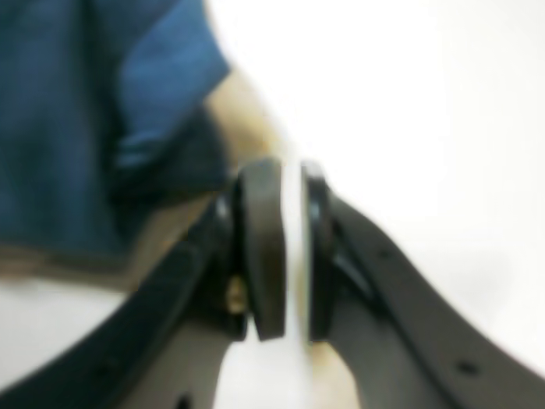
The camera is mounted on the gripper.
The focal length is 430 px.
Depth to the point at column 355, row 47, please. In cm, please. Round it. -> Depth: 13 centimetres.
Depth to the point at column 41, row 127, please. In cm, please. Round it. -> Depth: 14 centimetres.
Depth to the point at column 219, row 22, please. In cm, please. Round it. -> Depth: 15 centimetres.
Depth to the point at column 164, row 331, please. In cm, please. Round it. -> Depth: 6 centimetres.
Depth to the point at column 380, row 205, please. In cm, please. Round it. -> Depth: 13 centimetres.
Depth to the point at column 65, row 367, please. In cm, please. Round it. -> Depth: 6 centimetres.
